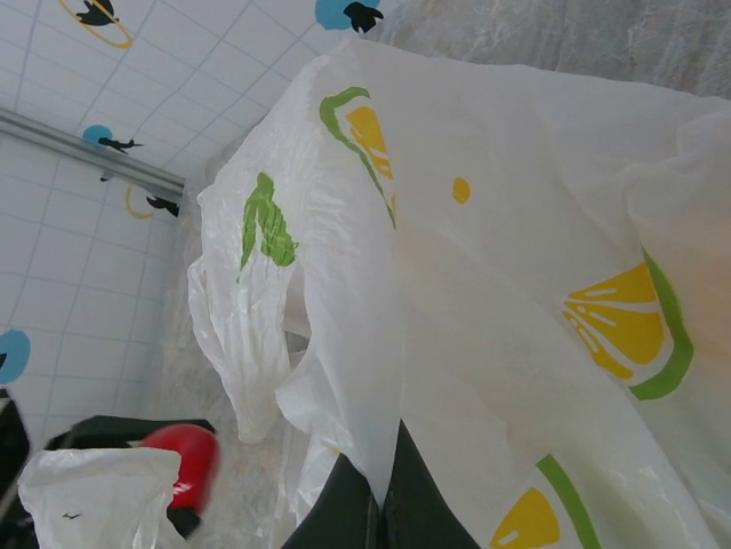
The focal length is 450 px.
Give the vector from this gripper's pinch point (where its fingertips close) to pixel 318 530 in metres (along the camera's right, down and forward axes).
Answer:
(-0.008, -0.003, -0.040)

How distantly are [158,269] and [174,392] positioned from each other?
0.311 m

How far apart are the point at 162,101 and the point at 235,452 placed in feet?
1.756

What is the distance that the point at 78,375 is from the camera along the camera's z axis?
0.752 m

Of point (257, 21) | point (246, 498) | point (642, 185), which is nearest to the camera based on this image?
point (642, 185)

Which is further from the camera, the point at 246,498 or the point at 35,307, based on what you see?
the point at 35,307

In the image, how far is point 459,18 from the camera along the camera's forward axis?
15.86 inches

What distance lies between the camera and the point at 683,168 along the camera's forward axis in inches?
7.89

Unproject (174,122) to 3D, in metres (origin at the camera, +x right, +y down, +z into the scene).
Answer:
(-0.327, -0.254, 0.742)

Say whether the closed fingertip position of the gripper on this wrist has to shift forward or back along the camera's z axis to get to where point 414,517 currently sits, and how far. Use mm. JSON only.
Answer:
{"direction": "back", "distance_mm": 38}

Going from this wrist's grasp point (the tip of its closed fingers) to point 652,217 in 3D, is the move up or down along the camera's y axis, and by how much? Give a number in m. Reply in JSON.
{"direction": "up", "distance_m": 0.061}

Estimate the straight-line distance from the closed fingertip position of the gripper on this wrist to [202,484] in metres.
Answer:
0.184

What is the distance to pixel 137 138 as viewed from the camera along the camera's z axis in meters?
0.791

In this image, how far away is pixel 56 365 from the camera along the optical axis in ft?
2.406

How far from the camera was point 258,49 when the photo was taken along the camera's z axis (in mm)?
584

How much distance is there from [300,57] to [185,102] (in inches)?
8.61

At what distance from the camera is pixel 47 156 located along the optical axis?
2.561 ft

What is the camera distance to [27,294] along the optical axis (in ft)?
2.377

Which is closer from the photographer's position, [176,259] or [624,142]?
[624,142]

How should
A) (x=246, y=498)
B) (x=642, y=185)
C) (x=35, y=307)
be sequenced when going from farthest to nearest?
(x=35, y=307)
(x=246, y=498)
(x=642, y=185)

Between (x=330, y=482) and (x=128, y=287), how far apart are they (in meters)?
0.889

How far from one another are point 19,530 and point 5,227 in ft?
2.224

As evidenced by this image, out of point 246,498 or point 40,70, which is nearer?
point 246,498

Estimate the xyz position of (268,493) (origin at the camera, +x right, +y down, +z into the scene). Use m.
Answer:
(-0.099, 0.214, 0.435)

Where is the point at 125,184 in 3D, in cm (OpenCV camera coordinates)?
(-47.8, -17.6, 86.6)

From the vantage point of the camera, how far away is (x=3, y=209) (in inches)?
28.50

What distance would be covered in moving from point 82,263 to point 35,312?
10.9cm
